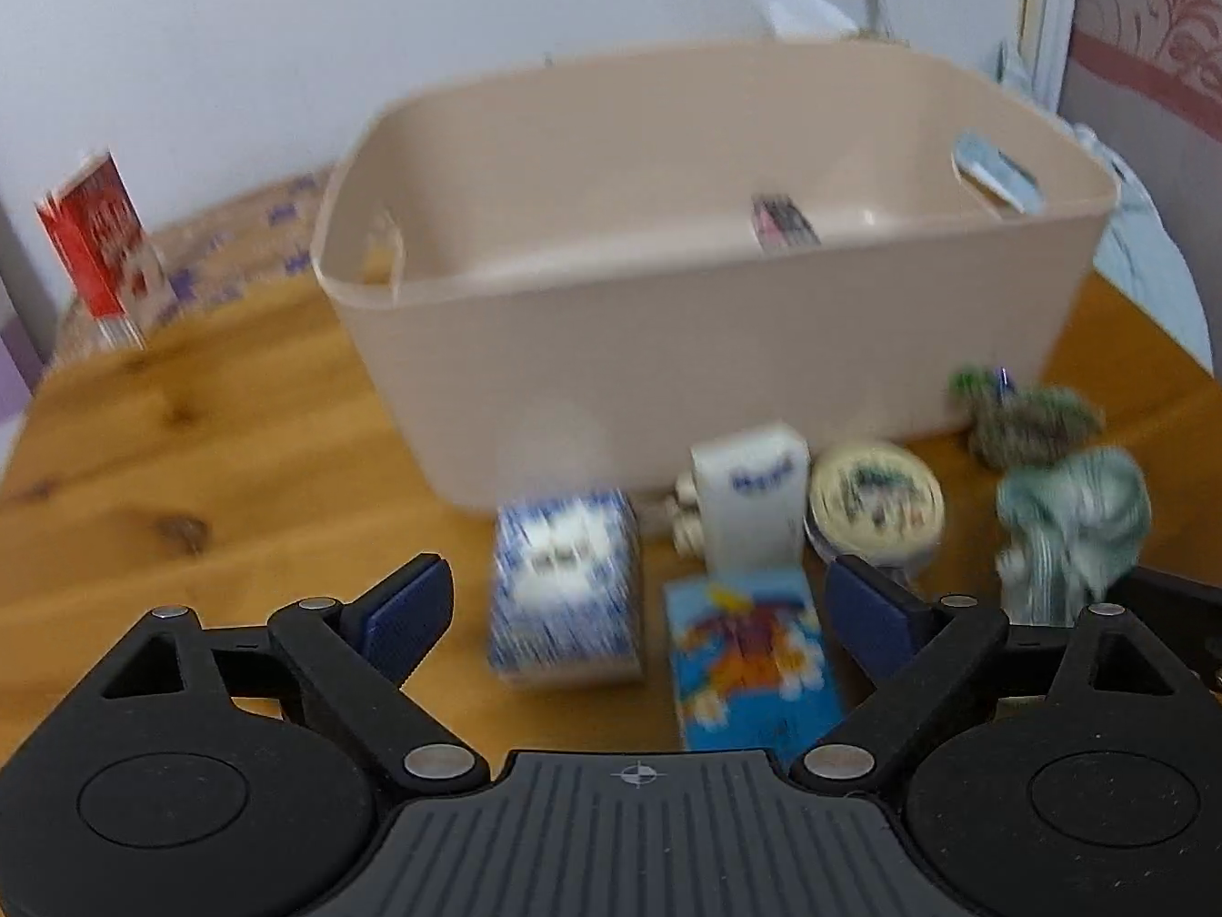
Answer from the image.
**Question:** Which way must the red snack box at column 102, row 242 move to reach the white carton at column 752, row 503, left or right?
**Answer:** Right.

**Question:** which direction does the blue-white patterned box at column 565, row 589 need to be dragged to reach the red snack box at column 102, row 242, right or left?
**Answer:** Left.

**Question:** Is the measured width of the blue-white patterned box at column 565, row 589 above 0.021 meters?
**Answer:** Yep.

**Question:** would the dark flat box at column 784, row 224 travel farther from the camera or closer to it on its way to the white carton at column 752, row 503?
**Answer:** Closer.

